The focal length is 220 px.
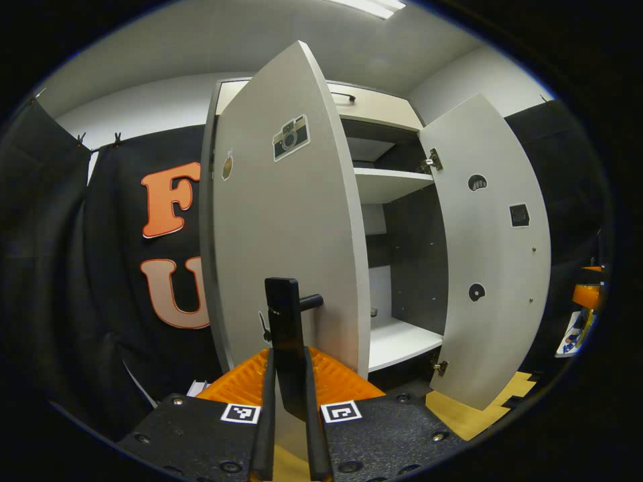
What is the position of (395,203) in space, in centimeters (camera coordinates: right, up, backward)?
(23.9, 13.6, -64.8)

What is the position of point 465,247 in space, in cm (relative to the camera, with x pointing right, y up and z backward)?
(30.7, -1.3, -37.9)

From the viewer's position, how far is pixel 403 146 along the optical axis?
531 millimetres

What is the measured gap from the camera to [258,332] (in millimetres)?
201

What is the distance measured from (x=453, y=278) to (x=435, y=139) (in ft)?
1.184

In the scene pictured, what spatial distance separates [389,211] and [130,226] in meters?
0.916

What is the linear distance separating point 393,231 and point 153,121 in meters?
1.350

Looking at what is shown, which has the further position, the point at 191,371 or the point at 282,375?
the point at 191,371

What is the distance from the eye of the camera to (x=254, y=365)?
10.0cm

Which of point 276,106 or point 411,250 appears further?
point 411,250

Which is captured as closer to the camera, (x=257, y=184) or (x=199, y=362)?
(x=257, y=184)

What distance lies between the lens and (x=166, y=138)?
61.2 centimetres

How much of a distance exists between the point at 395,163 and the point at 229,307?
1.999 feet

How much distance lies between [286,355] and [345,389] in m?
0.042

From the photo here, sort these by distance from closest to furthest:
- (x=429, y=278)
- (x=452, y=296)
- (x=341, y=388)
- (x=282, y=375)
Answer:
(x=341, y=388) → (x=282, y=375) → (x=452, y=296) → (x=429, y=278)

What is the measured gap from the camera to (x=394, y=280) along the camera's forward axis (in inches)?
27.59

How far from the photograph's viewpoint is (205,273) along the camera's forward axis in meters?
0.277

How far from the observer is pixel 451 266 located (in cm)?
42.9

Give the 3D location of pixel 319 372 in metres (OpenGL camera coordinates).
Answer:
(0.002, -0.081, -0.097)

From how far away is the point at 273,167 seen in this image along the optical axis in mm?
184

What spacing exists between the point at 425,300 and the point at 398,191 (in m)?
0.350

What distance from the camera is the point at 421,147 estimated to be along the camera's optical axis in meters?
0.458

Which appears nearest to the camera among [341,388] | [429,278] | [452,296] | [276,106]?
[341,388]
